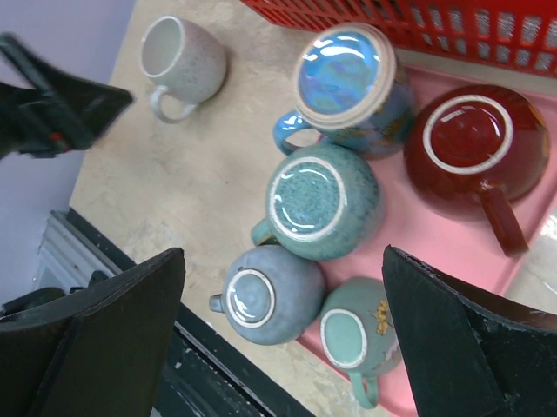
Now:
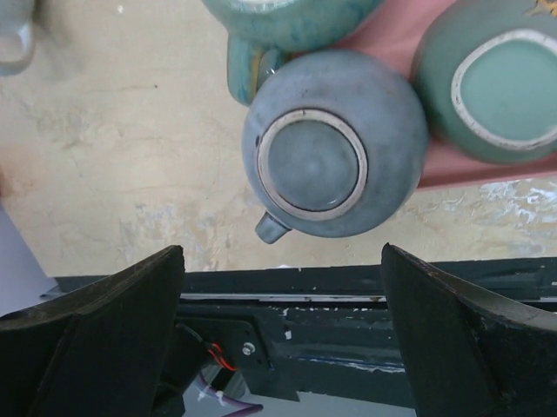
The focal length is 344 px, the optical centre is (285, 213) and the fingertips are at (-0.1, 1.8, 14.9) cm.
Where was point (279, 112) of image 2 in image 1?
[256, 267]
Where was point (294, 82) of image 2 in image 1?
[271, 262]
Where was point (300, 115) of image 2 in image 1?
[261, 277]
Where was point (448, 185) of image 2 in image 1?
[313, 353]
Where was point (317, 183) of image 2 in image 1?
[247, 306]
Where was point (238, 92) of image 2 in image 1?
[253, 237]
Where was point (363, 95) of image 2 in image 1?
[289, 290]
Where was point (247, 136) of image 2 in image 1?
[238, 262]
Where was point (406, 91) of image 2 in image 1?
[311, 300]
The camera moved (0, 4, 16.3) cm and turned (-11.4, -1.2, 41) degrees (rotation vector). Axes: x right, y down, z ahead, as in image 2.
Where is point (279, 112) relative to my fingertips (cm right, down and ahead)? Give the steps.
Match in image 1: (256, 267)
Lens distortion: small
With the camera's turn undone = (256, 267) rotated by (11.4, 1.2, -41) degrees = (282, 207)
Shift in y = 207 − 112 = 95 px
Pixels from centre = 207 − 213 = -6 px
Depth = (focal length × move down − pixels from centre × move ahead) / shift = (344 × 4 − (-6) × 16.3) / 95 = (1376 − (-97.8)) / 95 = 1473.8 / 95 = 15.5 cm
Right of the camera = (x − centre x) × depth / focal length = (279 − 285) × 15.5 / 344 = -0.3 cm
Down from the camera = (y − centre y) × depth / focal length = (112 − 213) × 15.5 / 344 = -4.6 cm
Offset = (right, down, depth) − fingertips = (-0.3, -4.6, 15.5) − (-0.1, 1.8, 14.9) = (-0.2, -6.4, 0.6) cm
Between the fingers? no
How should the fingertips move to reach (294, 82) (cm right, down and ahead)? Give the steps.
Match in image 1: (271, 262)
Lens distortion: small
With the camera's turn undone = (271, 262) rotated by (11.4, 1.2, -41) degrees = (290, 194)
Shift in y = 194 − 82 = 112 px
Pixels from centre = 194 − 213 = -19 px
Depth = (focal length × move down − pixels from centre × move ahead) / shift = (344 × 4 − (-19) × 16.3) / 112 = (1376 − (-309.7)) / 112 = 1685.7 / 112 = 15.1 cm
Right of the camera = (x − centre x) × depth / focal length = (294 − 285) × 15.1 / 344 = 0.4 cm
Down from the camera = (y − centre y) × depth / focal length = (82 − 213) × 15.1 / 344 = -5.8 cm
Offset = (right, down, depth) − fingertips = (0.4, -5.8, 15.1) − (-0.1, 1.8, 14.9) = (0.5, -7.6, 0.2) cm
Between the fingers? no
